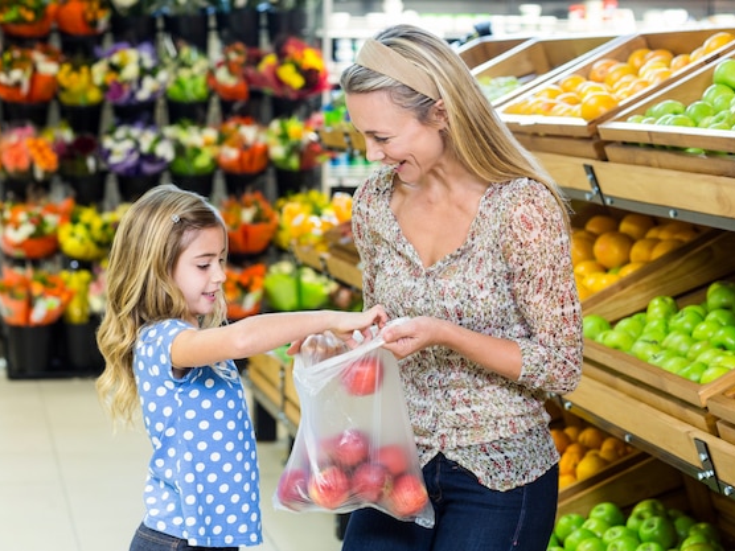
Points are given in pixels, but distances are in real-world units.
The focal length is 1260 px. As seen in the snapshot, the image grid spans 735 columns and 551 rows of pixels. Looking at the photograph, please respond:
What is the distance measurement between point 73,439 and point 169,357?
3851 millimetres

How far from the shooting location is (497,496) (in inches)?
84.2

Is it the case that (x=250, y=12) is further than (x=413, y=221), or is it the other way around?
(x=250, y=12)

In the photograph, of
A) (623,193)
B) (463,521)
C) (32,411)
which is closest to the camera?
(463,521)

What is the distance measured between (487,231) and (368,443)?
430mm

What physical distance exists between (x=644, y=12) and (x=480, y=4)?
48.7 inches

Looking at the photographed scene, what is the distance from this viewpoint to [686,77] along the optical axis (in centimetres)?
332

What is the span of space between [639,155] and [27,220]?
479 cm

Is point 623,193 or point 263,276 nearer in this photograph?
point 623,193

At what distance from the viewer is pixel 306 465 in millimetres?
2297

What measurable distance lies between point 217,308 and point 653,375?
0.98 meters

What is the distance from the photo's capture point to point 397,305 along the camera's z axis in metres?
2.24

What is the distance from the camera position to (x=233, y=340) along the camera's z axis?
219cm

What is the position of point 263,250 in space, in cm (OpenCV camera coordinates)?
(-59, -14, 719)

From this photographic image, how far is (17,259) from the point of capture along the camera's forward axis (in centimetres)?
748

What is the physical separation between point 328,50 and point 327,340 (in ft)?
19.4

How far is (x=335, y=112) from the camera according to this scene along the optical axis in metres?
5.41

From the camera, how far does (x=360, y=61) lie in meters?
2.12

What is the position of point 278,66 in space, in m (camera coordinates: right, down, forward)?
(-0.50, -1.17, 7.04)

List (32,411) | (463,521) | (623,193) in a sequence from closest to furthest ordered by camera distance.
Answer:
(463,521)
(623,193)
(32,411)

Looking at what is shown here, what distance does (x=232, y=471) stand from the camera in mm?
2447

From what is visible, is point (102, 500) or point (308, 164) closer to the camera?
point (102, 500)

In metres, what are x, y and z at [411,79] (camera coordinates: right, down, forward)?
(0.07, -0.33, 2.09)
